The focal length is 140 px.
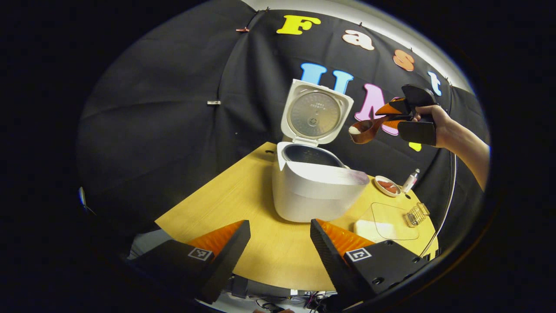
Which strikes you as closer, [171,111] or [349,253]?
[349,253]

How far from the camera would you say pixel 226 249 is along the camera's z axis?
81 millimetres

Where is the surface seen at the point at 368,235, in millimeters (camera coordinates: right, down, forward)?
(281, 267, 301)

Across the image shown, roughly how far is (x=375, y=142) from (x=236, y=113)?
95.3cm

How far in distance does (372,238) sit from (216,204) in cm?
48.3

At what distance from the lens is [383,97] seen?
0.60 metres

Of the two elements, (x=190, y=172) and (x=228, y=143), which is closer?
(x=190, y=172)

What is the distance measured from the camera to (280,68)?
0.70 metres

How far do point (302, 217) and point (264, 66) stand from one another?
0.93 metres

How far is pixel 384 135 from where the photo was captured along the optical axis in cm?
70.9

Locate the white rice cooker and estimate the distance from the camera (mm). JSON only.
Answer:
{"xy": [317, 191], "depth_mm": 272}

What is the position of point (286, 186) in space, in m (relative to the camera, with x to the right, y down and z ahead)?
(0.017, 0.065, 0.290)

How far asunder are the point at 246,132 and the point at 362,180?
2.662ft

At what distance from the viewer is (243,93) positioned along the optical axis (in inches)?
31.34

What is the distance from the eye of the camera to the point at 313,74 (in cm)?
68.0

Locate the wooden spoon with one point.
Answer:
(364, 130)

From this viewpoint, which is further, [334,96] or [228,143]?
[228,143]

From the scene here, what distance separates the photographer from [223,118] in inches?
33.73

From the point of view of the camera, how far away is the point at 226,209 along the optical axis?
0.33m

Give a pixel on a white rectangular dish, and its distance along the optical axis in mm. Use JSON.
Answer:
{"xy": [369, 228], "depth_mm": 331}
